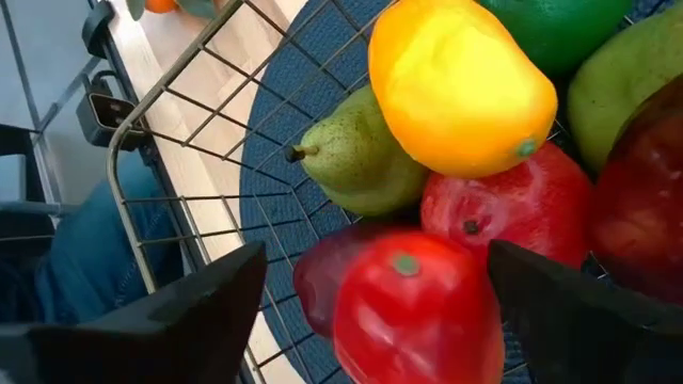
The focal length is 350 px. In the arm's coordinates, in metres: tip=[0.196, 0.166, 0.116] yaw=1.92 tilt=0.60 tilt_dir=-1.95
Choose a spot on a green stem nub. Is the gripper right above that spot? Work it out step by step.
Green stem nub: at (407, 265)
Spot straight below the gripper: (396, 245)
Offset right in the picture ≈ 0.005 m
Offset up in the picture ≈ -0.006 m
Picture right, in the arm's axes = (cos(yaw), sin(yaw)) = (cos(1.92), sin(1.92)) = (-0.342, 0.940)
Picture up, in the arm's axes = (-sin(yaw), cos(yaw)) = (-0.940, -0.342)
Move = offset right × picture right + offset up × picture up = 0.005 × (-0.342, 0.940) + (-0.006) × (-0.940, -0.342) = (0.004, 0.007) m
New position = tip + move = (0.196, 0.166) + (0.004, 0.007) = (0.200, 0.173) m
Distance to move = √(0.004² + 0.007²) = 0.008 m
Lined up (within 0.02 m)? 0.008 < 0.02, so yes
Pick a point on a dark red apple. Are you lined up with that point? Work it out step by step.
Dark red apple: at (523, 206)
Spot straight below the gripper: (396, 245)
Offset right in the picture ≈ 0.042 m
Offset up in the picture ≈ 0.014 m
Picture right, in the arm's axes = (cos(yaw), sin(yaw)) = (cos(1.92), sin(1.92)) = (-0.342, 0.940)
Picture up, in the arm's axes = (-sin(yaw), cos(yaw)) = (-0.940, -0.342)
Move = offset right × picture right + offset up × picture up = 0.042 × (-0.342, 0.940) + 0.014 × (-0.940, -0.342) = (-0.028, 0.035) m
New position = tip + move = (0.196, 0.166) + (-0.028, 0.035) = (0.168, 0.201) m
Distance to move = √((-0.028)² + 0.035²) = 0.045 m
Lined up (within 0.02 m)? 0.045 ≥ 0.02, so no
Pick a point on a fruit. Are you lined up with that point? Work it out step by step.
Fruit: at (467, 97)
Spot straight below the gripper: (396, 245)
Offset right in the picture ≈ 0.027 m
Offset up in the picture ≈ 0.050 m
Picture right, in the arm's axes = (cos(yaw), sin(yaw)) = (cos(1.92), sin(1.92)) = (-0.342, 0.940)
Picture up, in the arm's axes = (-sin(yaw), cos(yaw)) = (-0.940, -0.342)
Move = offset right × picture right + offset up × picture up = 0.027 × (-0.342, 0.940) + 0.050 × (-0.940, -0.342) = (-0.056, 0.008) m
New position = tip + move = (0.196, 0.166) + (-0.056, 0.008) = (0.140, 0.174) m
Distance to move = √((-0.056)² + 0.008²) = 0.057 m
Lined up (within 0.02 m)? 0.057 ≥ 0.02, so no
